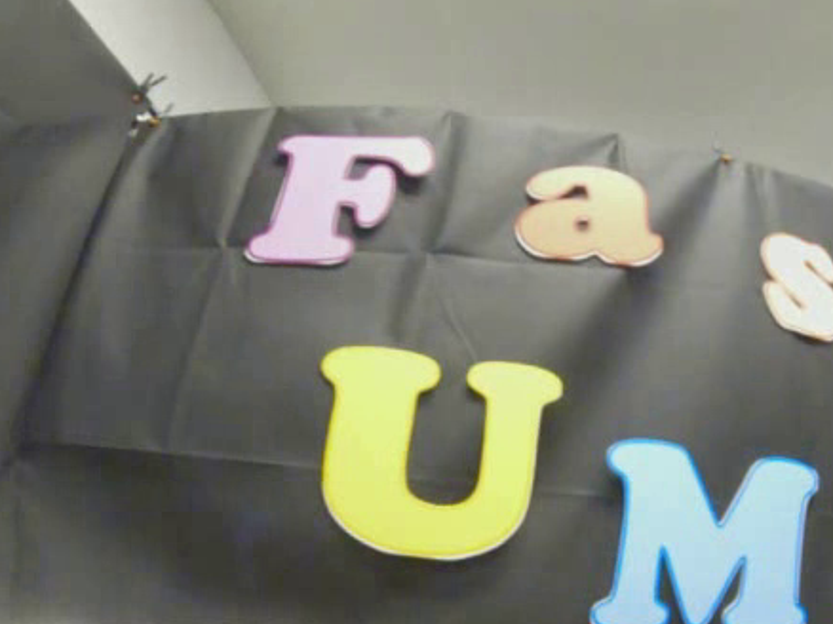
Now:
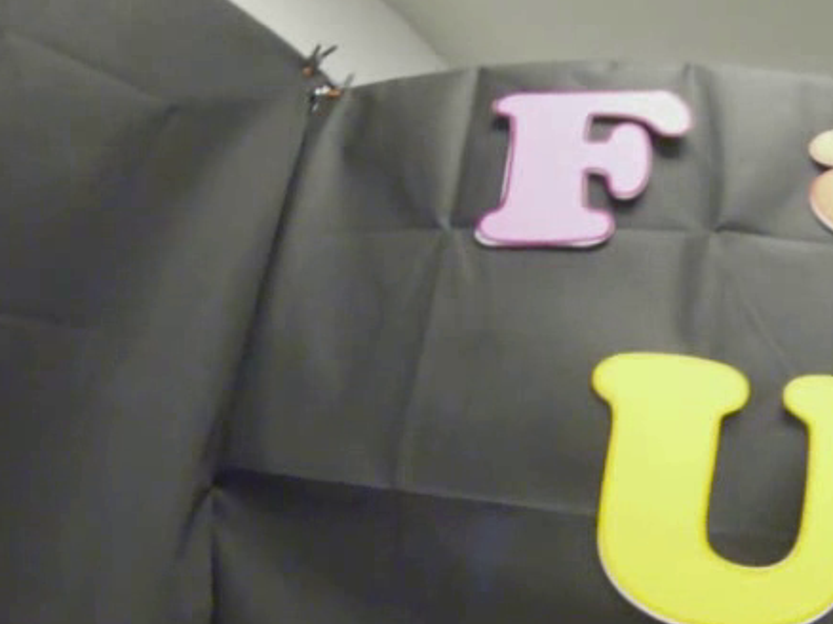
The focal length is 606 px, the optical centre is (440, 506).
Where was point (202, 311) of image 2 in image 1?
[22, 304]
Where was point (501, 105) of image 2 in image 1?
[284, 145]
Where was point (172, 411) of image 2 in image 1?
out of view
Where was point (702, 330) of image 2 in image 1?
[409, 328]
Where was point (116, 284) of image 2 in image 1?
out of view
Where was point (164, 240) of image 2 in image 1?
[2, 243]
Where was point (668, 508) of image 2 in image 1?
[376, 463]
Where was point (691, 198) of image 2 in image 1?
[418, 227]
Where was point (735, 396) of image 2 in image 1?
[429, 378]
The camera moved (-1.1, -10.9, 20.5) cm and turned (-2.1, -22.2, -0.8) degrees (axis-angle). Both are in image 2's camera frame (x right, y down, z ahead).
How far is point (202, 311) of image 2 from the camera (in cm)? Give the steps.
In image 1: (22, 304)
Lens distortion: too large to triangulate
Depth ≈ 76.6 cm
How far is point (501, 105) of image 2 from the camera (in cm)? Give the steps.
In image 1: (284, 145)
Lens distortion: too large to triangulate
Depth ≈ 78.3 cm
